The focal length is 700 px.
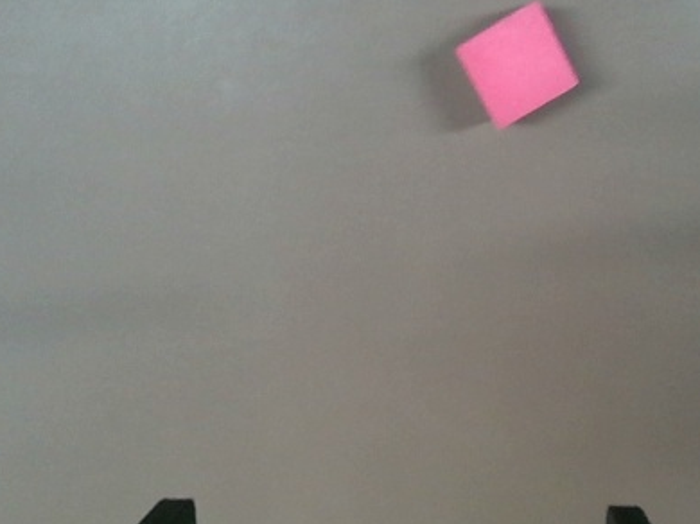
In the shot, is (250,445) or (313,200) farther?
(250,445)

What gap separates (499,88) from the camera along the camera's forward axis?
44.5 centimetres

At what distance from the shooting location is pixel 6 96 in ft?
1.829

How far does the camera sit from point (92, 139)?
55.8cm

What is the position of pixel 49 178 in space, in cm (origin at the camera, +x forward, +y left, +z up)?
(57.3, 22.9, 6.4)

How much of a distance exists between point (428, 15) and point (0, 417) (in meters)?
0.499

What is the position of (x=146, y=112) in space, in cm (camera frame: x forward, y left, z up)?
(54.5, 14.9, 11.1)

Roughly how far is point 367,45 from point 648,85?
0.206 meters

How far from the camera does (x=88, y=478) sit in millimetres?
656

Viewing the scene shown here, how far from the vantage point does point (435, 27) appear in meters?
0.495

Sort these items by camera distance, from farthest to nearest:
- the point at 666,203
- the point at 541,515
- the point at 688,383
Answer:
the point at 541,515
the point at 688,383
the point at 666,203

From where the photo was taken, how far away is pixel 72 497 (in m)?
0.665

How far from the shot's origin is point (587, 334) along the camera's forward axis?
1.794 feet

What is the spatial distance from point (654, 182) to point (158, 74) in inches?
14.85

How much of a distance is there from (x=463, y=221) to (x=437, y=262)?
0.130ft

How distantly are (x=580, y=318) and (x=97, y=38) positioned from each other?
1.382ft

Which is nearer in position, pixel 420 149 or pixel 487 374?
pixel 420 149

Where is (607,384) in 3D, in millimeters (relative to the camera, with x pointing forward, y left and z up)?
(558, -216, -103)

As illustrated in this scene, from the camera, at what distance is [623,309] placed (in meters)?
0.536

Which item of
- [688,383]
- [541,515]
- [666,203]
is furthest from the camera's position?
[541,515]

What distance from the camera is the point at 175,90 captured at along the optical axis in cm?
53.7

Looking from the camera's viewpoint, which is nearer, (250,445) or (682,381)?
(682,381)

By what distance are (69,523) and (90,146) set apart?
0.355 meters
